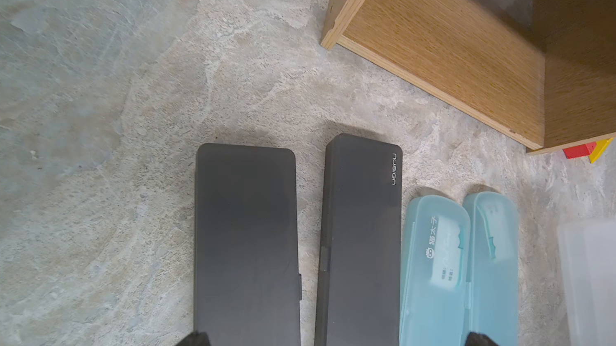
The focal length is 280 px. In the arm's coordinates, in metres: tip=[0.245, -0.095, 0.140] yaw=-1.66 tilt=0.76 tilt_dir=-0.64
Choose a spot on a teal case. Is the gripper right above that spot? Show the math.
Teal case: at (438, 220)
Spot straight below the gripper: (270, 287)
Gap right in the picture ~ 0.165 m
Gap up in the picture ~ 0.046 m
Picture right, in the arm's axes = (cos(yaw), sin(yaw)) = (cos(-1.66), sin(-1.66)) = (-0.089, -0.996)
Picture up, in the arm's axes = (-sin(yaw), cos(yaw)) = (0.996, -0.089)
Move = gap right * picture right + gap up * picture up = 0.165 * (-0.089, -0.996) + 0.046 * (0.996, -0.089) = (0.031, -0.168) m
New position = tip + move = (0.245, -0.095) + (0.031, -0.168) = (0.276, -0.263) m
Length of the move = sqrt(0.031**2 + (-0.168)**2) = 0.171 m
Lined up (within 0.02 m)? 0.171 >= 0.02, so no
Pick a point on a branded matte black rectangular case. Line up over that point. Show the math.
Branded matte black rectangular case: at (356, 335)
Spot straight below the gripper: (270, 287)
Gap right in the picture ~ 0.069 m
Gap up in the picture ~ -0.039 m
Picture right, in the arm's axes = (cos(yaw), sin(yaw)) = (cos(-1.66), sin(-1.66)) = (-0.089, -0.996)
Picture up, in the arm's axes = (-sin(yaw), cos(yaw)) = (0.996, -0.089)
Move = gap right * picture right + gap up * picture up = 0.069 * (-0.089, -0.996) + (-0.039) * (0.996, -0.089) = (-0.045, -0.065) m
New position = tip + move = (0.245, -0.095) + (-0.045, -0.065) = (0.200, -0.160) m
Length of the move = sqrt((-0.045)**2 + (-0.065)**2) = 0.079 m
Already lined up (within 0.02 m)? 0.079 >= 0.02, so no
